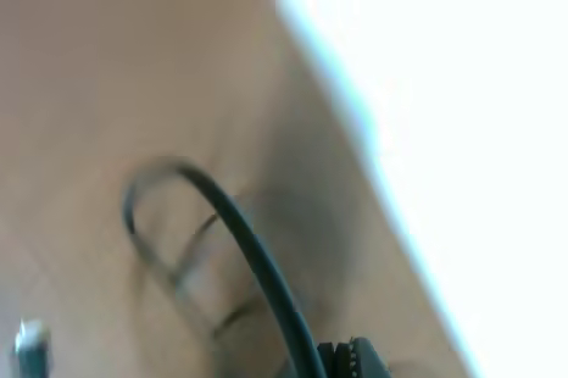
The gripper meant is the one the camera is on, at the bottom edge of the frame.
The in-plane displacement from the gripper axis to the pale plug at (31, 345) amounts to 209 millimetres left and 125 millimetres down.
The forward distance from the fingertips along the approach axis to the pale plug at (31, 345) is 134 millimetres.
